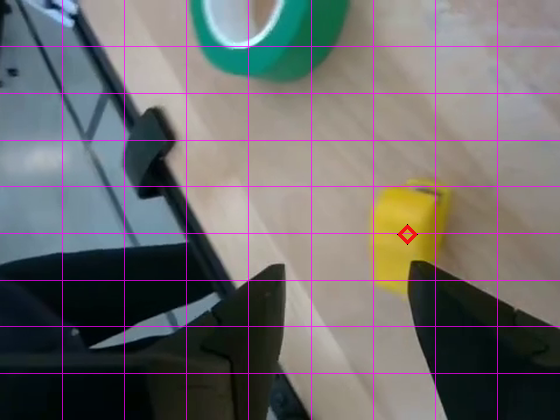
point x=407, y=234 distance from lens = 11.7 centimeters
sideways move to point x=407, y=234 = right: 2.0 centimeters
